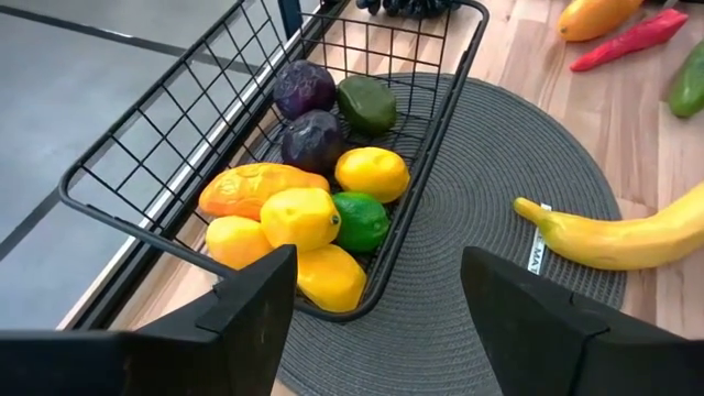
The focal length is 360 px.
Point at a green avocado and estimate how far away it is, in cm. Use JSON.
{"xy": [365, 97], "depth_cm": 37.6}
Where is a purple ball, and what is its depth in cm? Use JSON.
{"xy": [304, 86], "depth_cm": 35.9}
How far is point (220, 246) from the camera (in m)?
0.28
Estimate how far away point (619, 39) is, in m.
0.41
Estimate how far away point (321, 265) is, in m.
0.27
